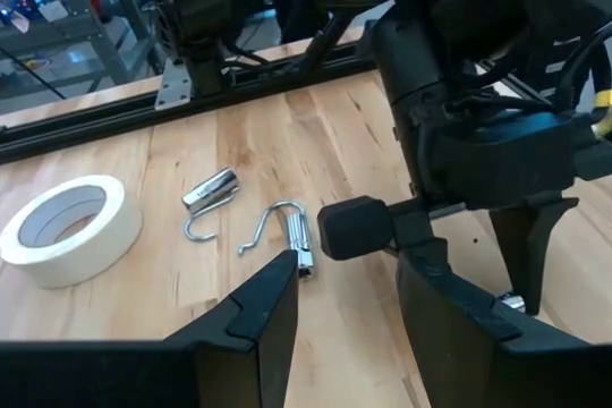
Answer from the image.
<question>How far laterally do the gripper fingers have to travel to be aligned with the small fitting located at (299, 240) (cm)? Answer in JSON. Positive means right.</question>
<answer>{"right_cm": -2.7}</answer>
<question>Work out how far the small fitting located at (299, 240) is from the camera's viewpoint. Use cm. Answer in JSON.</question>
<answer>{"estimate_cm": 29.7}</answer>
